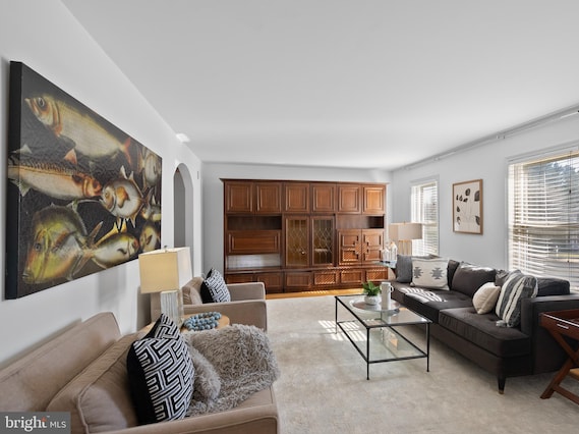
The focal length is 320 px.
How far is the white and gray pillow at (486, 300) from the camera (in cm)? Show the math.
Edge pixels: (487, 282), (487, 313)
True span ≈ 30.4 cm
Apparent span = 313 − 282 = 31 px
Distance from the camera = focal length × true span ÷ apparent span = 320 × 30.4 ÷ 31 = 313.8 cm
